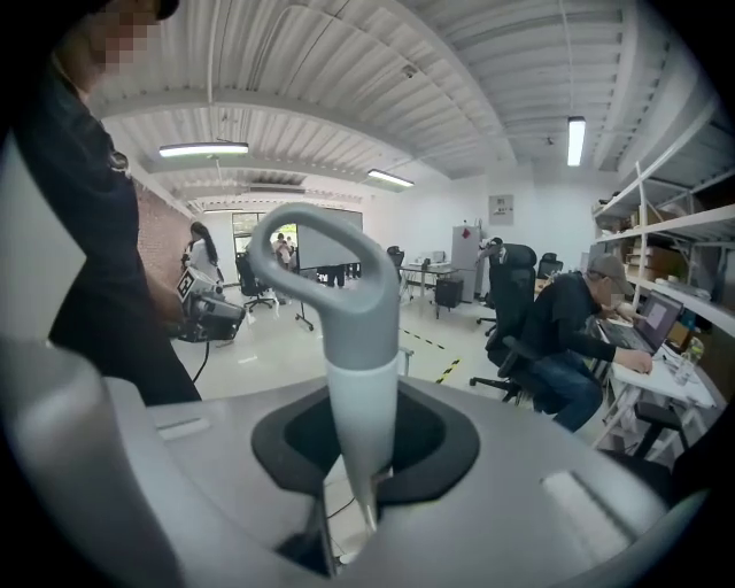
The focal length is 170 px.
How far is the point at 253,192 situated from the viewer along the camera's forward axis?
11.112 feet

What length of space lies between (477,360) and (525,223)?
2.694m

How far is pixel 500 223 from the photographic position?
273.9cm

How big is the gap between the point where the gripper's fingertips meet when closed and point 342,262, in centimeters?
277.3

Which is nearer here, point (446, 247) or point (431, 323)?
point (431, 323)

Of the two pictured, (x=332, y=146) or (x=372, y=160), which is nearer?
(x=332, y=146)

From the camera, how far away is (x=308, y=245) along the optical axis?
7.697 feet

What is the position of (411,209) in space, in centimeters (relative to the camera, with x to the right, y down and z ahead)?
(115.7, -225.0, 444.2)

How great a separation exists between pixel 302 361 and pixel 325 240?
171.7cm

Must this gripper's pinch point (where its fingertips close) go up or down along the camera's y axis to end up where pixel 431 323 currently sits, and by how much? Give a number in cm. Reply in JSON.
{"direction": "down", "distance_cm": 42.3}

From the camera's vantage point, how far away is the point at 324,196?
5119 mm

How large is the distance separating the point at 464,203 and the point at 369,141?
233.0 cm

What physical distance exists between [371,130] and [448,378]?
3.356 meters

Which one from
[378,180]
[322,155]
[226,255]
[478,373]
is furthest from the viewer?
[226,255]

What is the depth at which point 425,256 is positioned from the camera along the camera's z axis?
3402 mm

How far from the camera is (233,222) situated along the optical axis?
483.6 centimetres

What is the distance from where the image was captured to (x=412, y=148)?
2578mm

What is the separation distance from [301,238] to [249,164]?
6.860 feet

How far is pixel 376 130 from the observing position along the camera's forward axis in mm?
2102

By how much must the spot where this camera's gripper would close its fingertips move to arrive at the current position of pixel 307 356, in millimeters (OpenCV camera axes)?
(-675, 662, 1661)

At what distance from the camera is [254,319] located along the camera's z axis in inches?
106.13

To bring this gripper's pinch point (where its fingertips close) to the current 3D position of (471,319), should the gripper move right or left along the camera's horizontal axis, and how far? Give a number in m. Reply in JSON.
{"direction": "right", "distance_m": 1.616}

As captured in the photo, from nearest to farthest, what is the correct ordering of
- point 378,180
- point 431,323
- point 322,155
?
point 431,323 → point 322,155 → point 378,180

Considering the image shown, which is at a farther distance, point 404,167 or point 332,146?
point 404,167

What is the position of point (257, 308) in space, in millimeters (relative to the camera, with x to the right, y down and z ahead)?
(-2343, 359, 3257)

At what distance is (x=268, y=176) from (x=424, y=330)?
4.815 m

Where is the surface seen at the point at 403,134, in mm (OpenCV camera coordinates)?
(555, -2556, 2236)
